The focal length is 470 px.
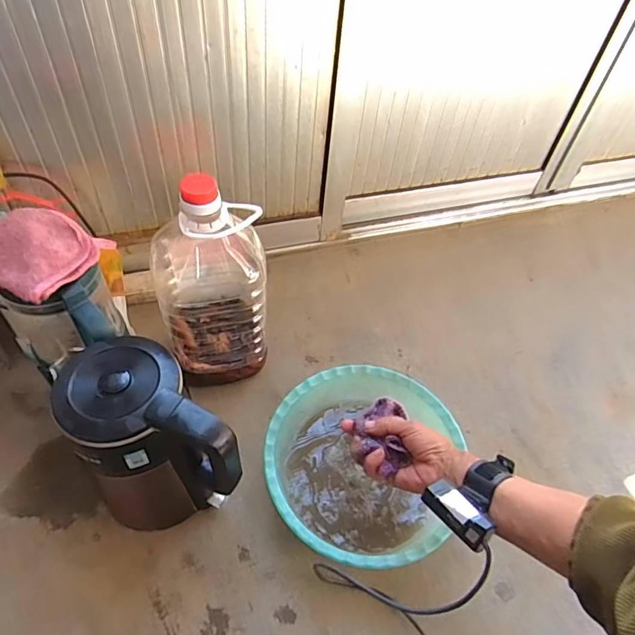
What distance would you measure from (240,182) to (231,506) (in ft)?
1.773

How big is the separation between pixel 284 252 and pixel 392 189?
0.921ft

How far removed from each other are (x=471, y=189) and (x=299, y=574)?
874 millimetres

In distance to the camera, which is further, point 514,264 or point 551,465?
point 514,264

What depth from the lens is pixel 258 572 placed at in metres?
0.610

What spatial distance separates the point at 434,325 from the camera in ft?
2.942

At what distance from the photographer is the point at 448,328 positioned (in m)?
0.892

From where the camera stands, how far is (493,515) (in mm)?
466

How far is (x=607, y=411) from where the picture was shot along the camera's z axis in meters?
0.811

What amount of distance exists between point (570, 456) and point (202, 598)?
0.584m

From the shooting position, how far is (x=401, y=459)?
0.557 m

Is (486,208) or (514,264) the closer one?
(514,264)

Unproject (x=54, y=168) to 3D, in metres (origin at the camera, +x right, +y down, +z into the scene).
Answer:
(-0.404, -0.228, 0.720)

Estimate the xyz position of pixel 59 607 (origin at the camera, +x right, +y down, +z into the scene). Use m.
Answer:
(-0.315, 0.354, 0.574)

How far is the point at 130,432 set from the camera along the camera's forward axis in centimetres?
46.1

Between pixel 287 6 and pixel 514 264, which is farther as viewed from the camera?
pixel 514 264

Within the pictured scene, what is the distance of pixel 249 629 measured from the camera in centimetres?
56.9

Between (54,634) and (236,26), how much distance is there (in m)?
0.816

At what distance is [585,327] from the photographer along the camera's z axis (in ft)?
3.017

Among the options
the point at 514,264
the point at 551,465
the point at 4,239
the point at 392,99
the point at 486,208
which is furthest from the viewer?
the point at 486,208

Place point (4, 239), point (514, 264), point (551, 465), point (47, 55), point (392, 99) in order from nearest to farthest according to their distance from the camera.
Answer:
point (4, 239), point (47, 55), point (551, 465), point (392, 99), point (514, 264)

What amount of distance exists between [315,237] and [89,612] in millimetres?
730

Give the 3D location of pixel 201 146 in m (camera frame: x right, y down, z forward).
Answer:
(-0.191, -0.281, 0.770)
